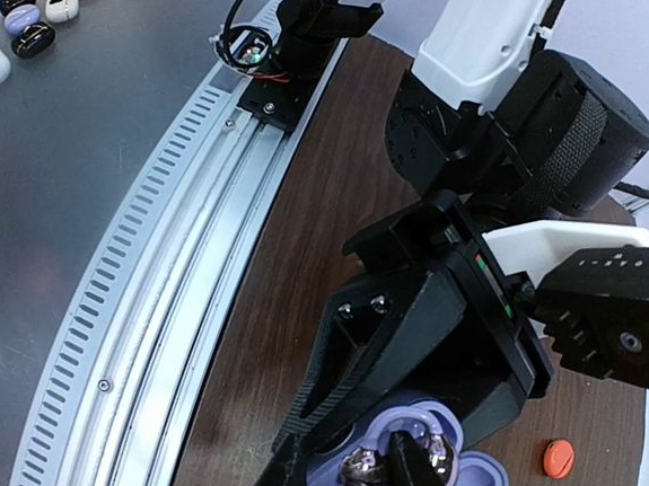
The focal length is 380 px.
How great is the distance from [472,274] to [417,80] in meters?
0.137

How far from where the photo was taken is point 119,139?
33.1 centimetres

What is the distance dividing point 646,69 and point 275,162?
0.619 meters

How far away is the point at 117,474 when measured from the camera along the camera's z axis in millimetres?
235

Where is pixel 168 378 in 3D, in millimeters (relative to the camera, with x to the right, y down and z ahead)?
(-126, 108, 279)

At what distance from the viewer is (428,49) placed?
0.199 meters

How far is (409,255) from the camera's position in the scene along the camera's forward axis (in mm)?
143

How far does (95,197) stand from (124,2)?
29.4cm

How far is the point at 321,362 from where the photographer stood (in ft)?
0.461

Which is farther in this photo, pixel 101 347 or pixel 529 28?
pixel 101 347

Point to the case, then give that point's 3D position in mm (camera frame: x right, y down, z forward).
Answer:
[483,485], at (44, 69, 87)

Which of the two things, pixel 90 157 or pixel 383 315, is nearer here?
pixel 383 315

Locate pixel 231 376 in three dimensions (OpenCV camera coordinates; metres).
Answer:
(-0.077, 0.110, 0.298)

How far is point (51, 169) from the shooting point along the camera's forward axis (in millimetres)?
297

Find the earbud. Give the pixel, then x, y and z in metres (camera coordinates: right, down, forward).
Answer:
(365, 474), at (0.010, 0.062, 0.089)

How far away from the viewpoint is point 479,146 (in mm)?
199

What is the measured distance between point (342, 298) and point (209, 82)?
33.5 centimetres

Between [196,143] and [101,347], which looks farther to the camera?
[196,143]

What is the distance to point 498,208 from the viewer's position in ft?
0.579

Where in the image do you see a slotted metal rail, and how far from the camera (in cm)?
[145, 259], 30.5 cm
